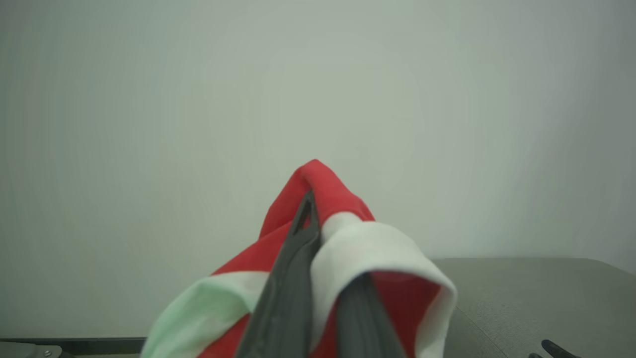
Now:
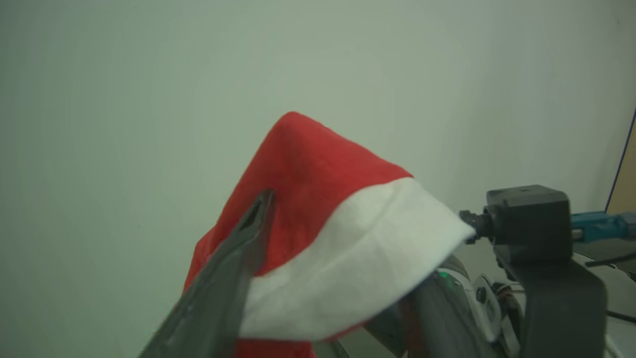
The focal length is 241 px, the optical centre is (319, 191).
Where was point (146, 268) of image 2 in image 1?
[221, 242]
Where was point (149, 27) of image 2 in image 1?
[248, 15]
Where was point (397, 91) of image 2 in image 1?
[488, 86]
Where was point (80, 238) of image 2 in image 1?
[171, 208]
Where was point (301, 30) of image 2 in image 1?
[392, 17]
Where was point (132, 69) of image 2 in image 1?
[229, 56]
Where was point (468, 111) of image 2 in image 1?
[568, 113]
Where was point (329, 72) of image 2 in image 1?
[416, 63]
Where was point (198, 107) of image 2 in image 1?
[283, 94]
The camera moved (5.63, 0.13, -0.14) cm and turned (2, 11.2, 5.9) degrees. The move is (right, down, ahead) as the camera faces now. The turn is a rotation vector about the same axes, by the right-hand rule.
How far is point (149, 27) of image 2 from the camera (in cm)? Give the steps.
Same point in image 1: (248, 15)
Lens distortion: too large to triangulate
Depth by eye ≈ 40.3 cm
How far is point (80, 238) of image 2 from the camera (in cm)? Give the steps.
Same point in image 1: (171, 208)
Lens distortion: too large to triangulate
Depth by eye ≈ 44.2 cm
